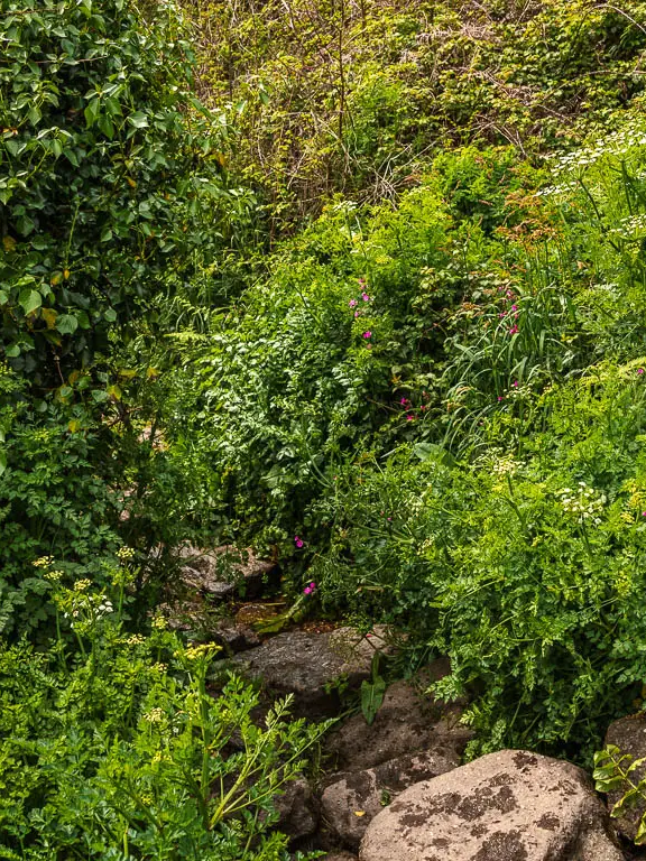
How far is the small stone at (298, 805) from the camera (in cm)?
291.4
